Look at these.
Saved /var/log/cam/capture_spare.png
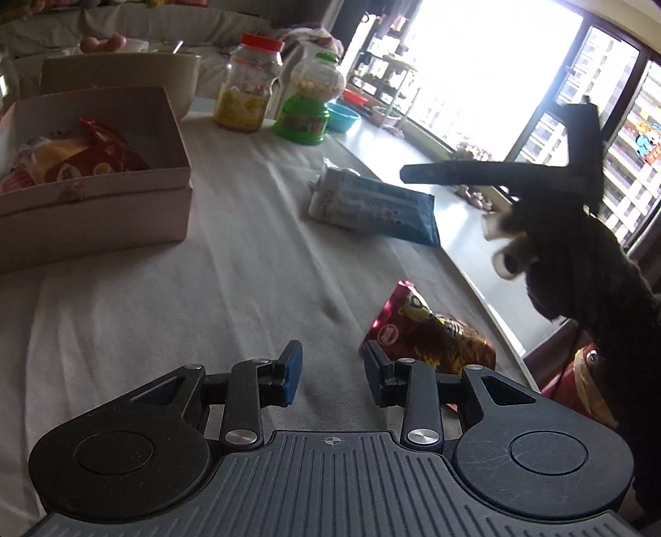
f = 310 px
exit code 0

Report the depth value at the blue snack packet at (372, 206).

331 mm.

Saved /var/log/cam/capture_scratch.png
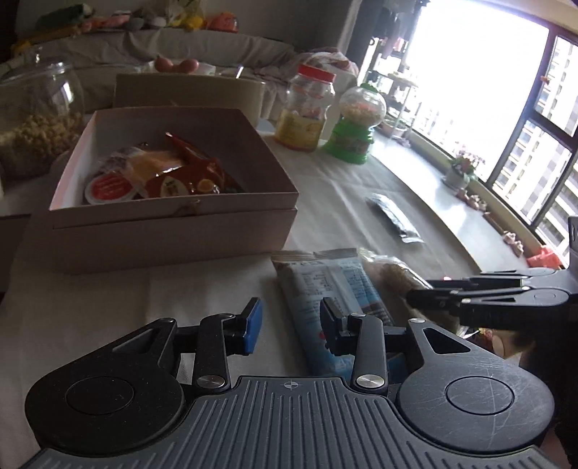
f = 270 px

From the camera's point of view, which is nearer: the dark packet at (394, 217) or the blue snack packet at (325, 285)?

The blue snack packet.

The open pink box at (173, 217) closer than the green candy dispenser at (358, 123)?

Yes.

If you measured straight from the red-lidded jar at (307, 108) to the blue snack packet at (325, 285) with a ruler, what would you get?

331 mm.

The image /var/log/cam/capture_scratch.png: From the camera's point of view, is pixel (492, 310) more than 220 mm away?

No.

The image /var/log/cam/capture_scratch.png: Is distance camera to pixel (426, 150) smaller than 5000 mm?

Yes.

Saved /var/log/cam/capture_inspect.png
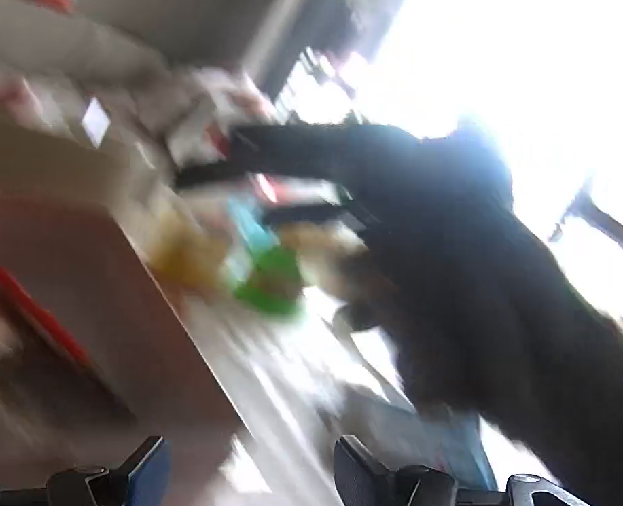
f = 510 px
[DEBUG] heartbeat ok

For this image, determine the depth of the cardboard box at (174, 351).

248 mm.

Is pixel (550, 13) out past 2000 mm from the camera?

Yes.

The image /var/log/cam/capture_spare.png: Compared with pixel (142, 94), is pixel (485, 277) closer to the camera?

No.

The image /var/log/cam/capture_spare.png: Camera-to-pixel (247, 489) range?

44 mm.

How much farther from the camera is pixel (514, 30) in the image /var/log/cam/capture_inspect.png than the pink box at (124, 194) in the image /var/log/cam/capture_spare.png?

2736 mm.

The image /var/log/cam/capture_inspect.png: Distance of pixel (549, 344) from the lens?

203 mm.

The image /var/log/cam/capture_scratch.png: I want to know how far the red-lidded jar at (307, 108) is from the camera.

412 mm.

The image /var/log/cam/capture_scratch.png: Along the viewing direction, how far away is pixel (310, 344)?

173 mm.

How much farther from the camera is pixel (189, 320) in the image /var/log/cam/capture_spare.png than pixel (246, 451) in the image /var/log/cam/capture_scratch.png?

146 mm.

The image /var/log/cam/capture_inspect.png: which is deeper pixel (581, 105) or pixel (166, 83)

Pixel (581, 105).

